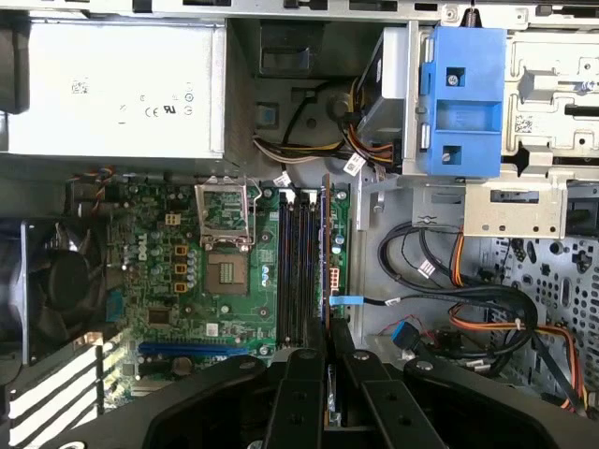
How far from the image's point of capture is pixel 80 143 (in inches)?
8.55

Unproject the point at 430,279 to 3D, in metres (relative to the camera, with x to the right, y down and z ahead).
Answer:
(0.130, 0.050, 0.367)

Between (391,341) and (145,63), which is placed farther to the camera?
(391,341)

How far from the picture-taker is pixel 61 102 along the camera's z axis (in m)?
0.216

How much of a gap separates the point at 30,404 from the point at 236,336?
16.9cm

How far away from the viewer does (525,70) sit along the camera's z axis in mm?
211

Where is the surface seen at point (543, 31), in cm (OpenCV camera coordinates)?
(13.9, -11.3, 21.0)

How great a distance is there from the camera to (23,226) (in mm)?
217

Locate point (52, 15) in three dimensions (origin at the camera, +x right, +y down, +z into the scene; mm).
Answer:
(-141, -122, 209)

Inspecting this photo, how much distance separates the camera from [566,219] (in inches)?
9.36

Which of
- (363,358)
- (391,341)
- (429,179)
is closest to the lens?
(363,358)

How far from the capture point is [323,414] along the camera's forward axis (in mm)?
84

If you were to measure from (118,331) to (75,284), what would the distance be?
112 mm

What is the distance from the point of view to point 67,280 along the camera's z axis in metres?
0.266

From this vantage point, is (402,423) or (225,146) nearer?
(402,423)

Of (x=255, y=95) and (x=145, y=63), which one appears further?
(x=255, y=95)

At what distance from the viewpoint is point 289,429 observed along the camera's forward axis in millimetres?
77

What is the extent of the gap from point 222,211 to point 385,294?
0.183 metres

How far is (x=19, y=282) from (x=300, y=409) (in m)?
0.224

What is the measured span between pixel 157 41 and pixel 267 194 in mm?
170

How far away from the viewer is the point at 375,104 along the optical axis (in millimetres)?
238

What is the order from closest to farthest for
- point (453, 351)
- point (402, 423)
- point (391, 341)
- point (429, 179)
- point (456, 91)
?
point (402, 423), point (456, 91), point (429, 179), point (453, 351), point (391, 341)

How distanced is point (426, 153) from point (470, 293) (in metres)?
0.178
